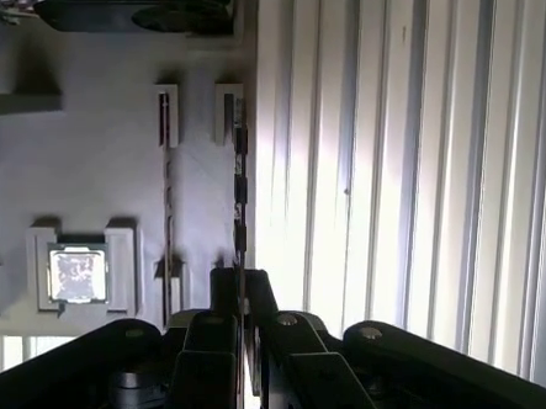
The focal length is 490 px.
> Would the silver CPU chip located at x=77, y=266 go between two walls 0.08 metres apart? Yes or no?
Yes.
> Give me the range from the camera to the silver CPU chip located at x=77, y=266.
28.7 centimetres.
